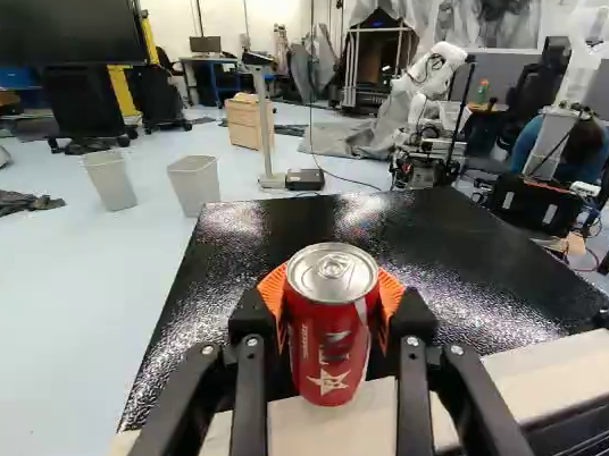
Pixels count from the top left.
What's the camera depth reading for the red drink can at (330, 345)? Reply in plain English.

It's roughly 0.5 ft from the lens.

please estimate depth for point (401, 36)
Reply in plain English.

It's about 13.9 ft away.

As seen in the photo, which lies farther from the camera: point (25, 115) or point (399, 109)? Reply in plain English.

Point (25, 115) is the farther one.

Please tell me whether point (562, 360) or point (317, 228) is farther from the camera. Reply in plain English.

Point (317, 228) is the more distant one.

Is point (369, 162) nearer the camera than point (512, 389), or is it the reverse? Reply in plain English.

Point (512, 389) is the nearer one.

